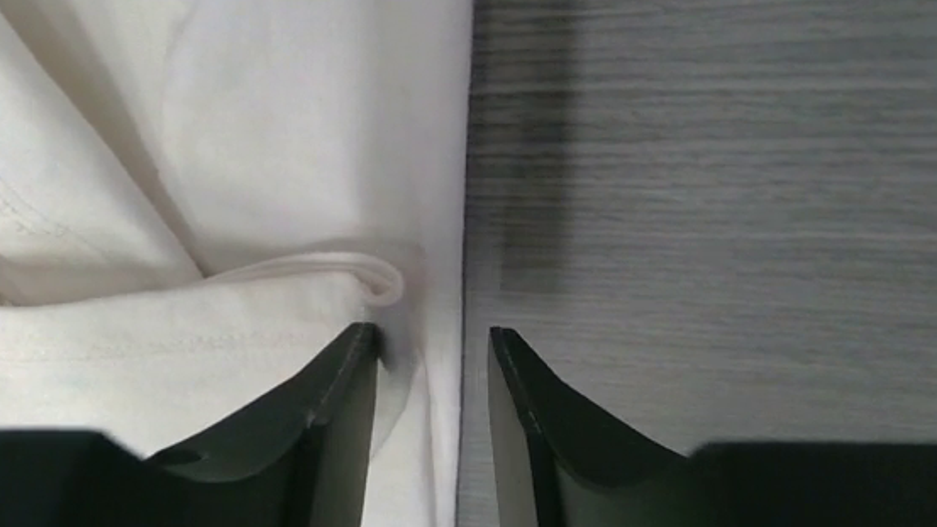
Question: What's the range from the camera to the cloth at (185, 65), in centimeters?
Answer: 14cm

Question: Should the TCP slide left or right to align with the cloth?
Answer: left

